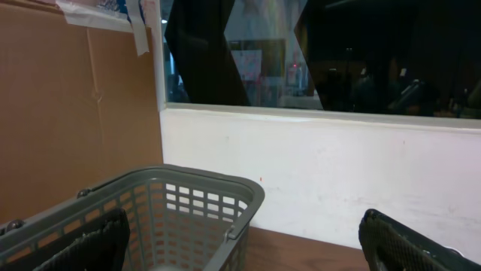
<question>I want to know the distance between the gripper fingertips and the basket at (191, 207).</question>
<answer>around 44.6 cm</answer>
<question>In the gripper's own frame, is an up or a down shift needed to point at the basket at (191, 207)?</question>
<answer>down</answer>
